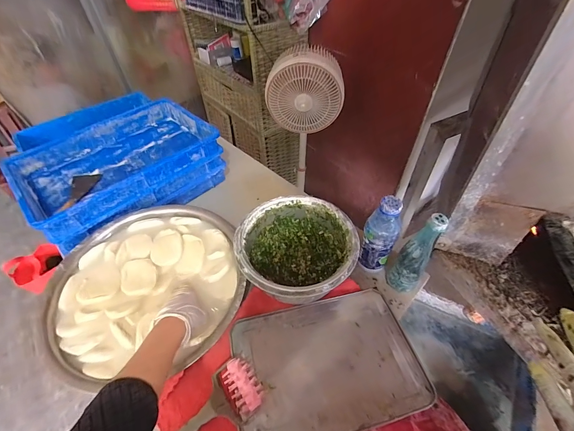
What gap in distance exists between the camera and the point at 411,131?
1.00 meters

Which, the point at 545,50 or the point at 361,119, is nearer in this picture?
the point at 545,50

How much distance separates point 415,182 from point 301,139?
1.629 ft

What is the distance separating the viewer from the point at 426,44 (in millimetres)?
858

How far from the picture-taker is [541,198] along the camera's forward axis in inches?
18.42

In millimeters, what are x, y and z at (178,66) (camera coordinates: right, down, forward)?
(-641, -876, 1631)

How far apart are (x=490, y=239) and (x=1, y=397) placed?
1.78 m

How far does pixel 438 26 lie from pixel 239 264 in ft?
2.87

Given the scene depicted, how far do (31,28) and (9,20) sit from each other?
66 mm

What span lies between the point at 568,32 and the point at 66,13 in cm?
161.9

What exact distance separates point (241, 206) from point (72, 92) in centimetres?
108.6

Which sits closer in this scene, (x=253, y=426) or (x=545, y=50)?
(x=545, y=50)

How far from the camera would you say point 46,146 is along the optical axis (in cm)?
74.7

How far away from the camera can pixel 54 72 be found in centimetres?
124.3

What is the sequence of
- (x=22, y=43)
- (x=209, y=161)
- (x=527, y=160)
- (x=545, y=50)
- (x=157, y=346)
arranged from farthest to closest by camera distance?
(x=22, y=43), (x=209, y=161), (x=527, y=160), (x=157, y=346), (x=545, y=50)

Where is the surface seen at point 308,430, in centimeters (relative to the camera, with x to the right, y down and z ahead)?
(3.5, 35.9, 46.5)

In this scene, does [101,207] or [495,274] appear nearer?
[495,274]

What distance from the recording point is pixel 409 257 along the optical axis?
54.1 centimetres

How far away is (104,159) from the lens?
0.81 meters

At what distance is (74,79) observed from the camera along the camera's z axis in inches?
51.33

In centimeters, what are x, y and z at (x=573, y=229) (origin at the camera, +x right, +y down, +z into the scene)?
(50.5, 2.5, 49.0)

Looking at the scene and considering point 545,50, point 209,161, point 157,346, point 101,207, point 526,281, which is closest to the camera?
point 545,50

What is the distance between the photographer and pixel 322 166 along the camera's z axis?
1509 millimetres
